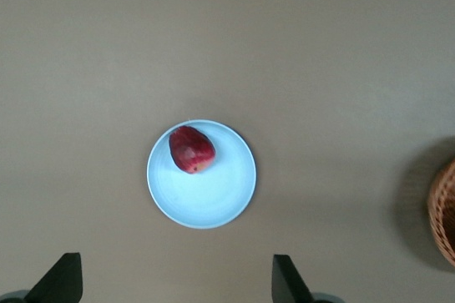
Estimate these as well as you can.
Which one is farther, camera-wise: the blue plate at (207, 189) or the apple at (193, 149)? Answer: blue plate
The blue plate at (207, 189) width? (Unit: millimetres) Digits only. Answer: 201
Determine the distance from the apple at (193, 149) to the blue plate at (207, 189). (Unit: millimetres) Digits only. Answer: 112
